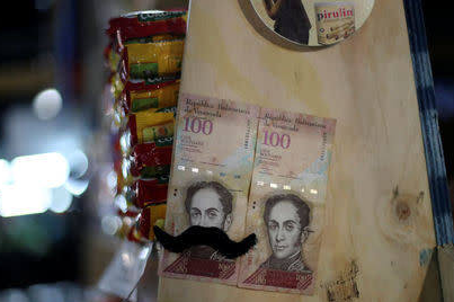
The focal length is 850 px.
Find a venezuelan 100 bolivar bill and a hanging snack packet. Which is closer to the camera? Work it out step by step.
Venezuelan 100 bolivar bill: pixel (210, 181), depth ≈ 71.7 cm
Hanging snack packet: pixel (148, 24), depth ≈ 79.1 cm
Depths: 71.7 < 79.1
Answer: venezuelan 100 bolivar bill
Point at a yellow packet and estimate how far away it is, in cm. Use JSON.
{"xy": [153, 59], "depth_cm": 78.5}
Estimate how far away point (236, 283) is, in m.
0.718
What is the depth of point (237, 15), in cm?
71.8
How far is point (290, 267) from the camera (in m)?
0.726
